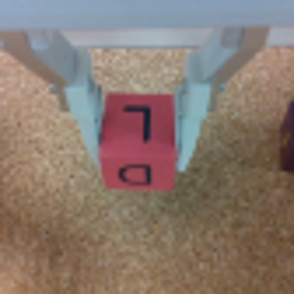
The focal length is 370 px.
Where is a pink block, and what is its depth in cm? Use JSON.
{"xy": [138, 152], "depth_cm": 17.6}
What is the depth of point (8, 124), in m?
0.291
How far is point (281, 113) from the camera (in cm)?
26.5
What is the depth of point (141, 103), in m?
0.191
